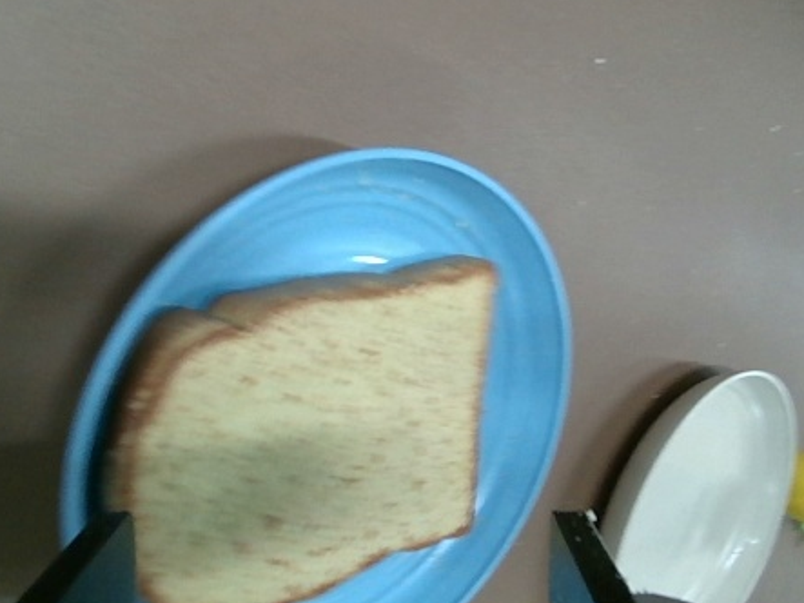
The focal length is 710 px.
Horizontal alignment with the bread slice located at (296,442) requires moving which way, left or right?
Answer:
Looks like left.
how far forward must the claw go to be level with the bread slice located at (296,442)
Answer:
6.6 centimetres ahead.
